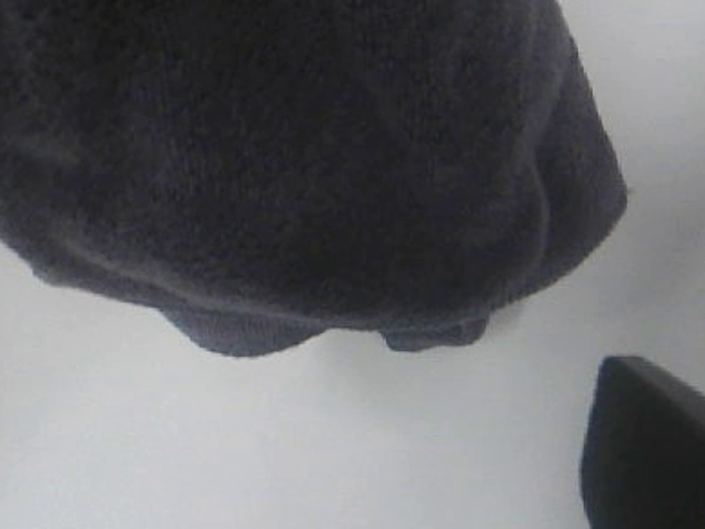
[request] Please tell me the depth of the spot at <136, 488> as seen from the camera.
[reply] Roughly 31.7 cm from the viewpoint.
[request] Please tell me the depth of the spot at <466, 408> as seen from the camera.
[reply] Roughly 29.4 cm from the viewpoint.
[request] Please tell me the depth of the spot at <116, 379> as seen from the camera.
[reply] Roughly 33.6 cm from the viewpoint.
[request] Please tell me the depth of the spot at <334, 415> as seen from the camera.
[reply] Roughly 30.6 cm from the viewpoint.
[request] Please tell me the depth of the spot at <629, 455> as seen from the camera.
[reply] Roughly 11.3 cm from the viewpoint.
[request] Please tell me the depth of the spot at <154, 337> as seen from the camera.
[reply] Roughly 33.7 cm from the viewpoint.
